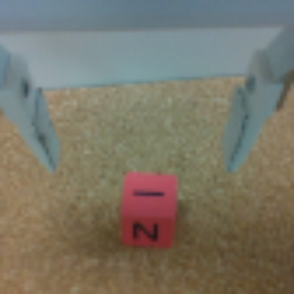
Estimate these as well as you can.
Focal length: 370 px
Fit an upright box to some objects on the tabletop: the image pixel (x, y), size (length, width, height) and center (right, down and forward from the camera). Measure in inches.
- red cube: [148, 201]; [1.4, 1.4, 1.4]; [0.1, 1.7, 9.7] in

